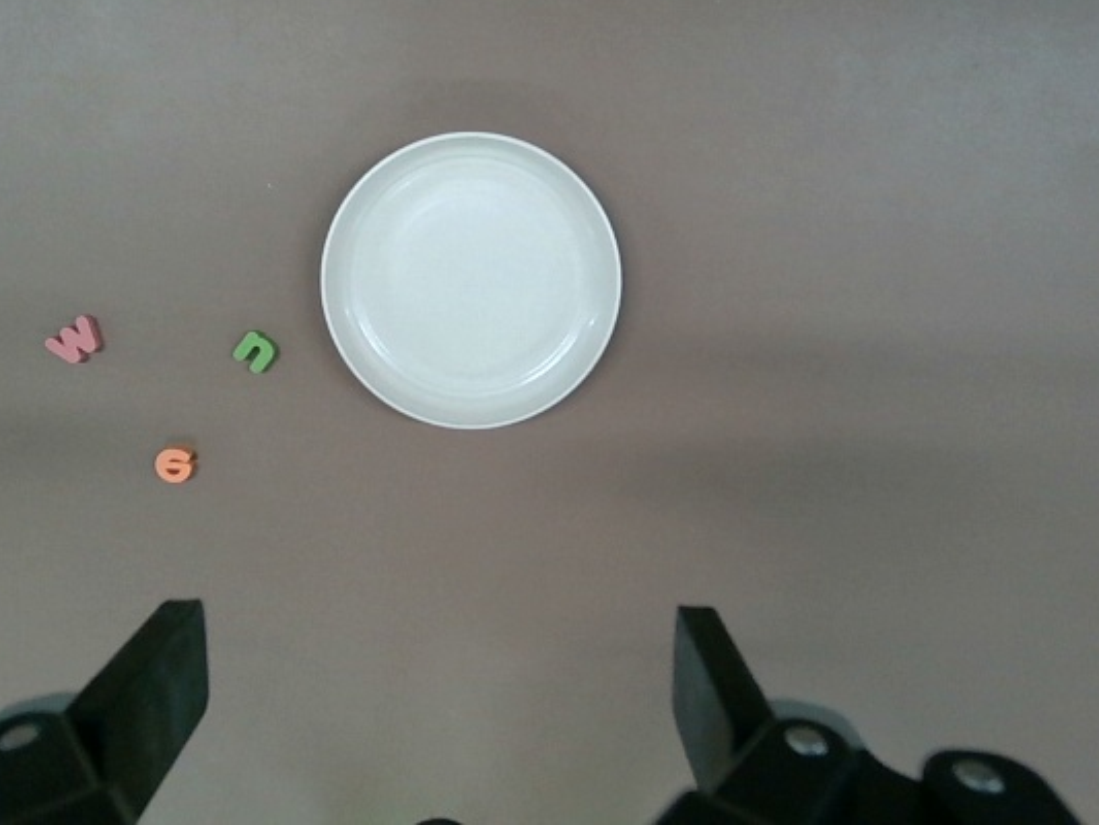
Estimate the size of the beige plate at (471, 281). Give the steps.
Actual span ~ 20.0 cm
Edge pixels: (365, 174), (578, 387)
Span in pixels = sqrt((578 - 365)**2 + (387 - 174)**2) = 301 px
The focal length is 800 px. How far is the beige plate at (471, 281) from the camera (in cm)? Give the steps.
Depth = focal length * actual span / span in pixels = 800 * 20.0 / 301 = 53.2 cm
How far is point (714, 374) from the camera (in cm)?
56.9
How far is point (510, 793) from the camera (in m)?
0.64
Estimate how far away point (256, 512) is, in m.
0.58
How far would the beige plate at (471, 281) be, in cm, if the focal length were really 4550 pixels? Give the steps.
Depth = focal length * actual span / span in pixels = 4550 * 20.0 / 301 = 302.3 cm
